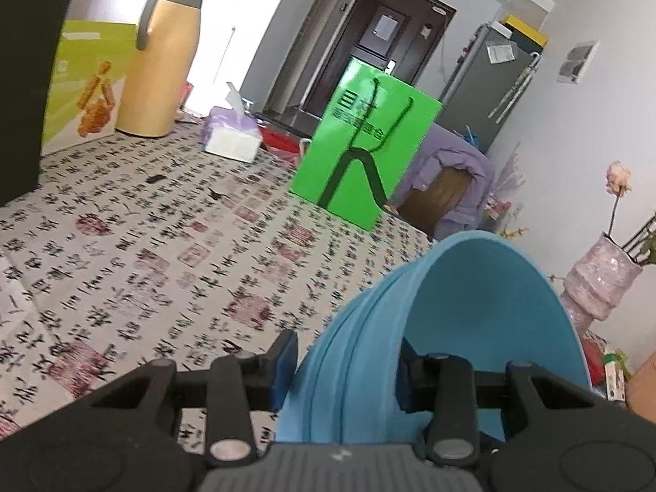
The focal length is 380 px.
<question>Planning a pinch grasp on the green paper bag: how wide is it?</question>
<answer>7 inches.</answer>
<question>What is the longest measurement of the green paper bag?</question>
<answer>11 inches.</answer>
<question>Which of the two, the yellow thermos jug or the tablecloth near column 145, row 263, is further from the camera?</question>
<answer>The yellow thermos jug.</answer>
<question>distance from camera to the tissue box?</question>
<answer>27 inches.</answer>
